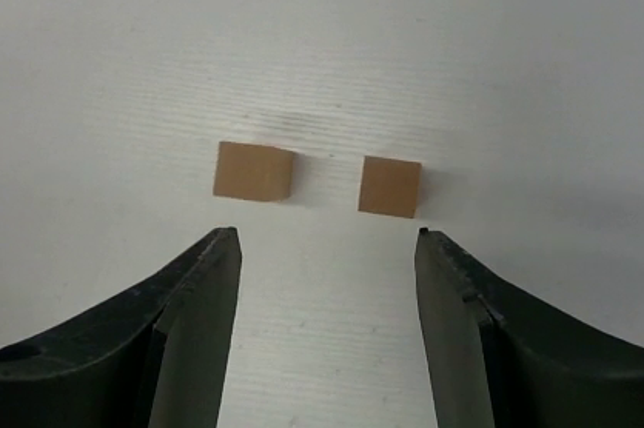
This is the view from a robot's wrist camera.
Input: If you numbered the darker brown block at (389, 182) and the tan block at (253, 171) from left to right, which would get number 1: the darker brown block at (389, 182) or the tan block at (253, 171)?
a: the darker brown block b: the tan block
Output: b
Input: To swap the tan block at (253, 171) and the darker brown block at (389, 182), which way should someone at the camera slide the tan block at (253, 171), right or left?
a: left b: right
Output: b
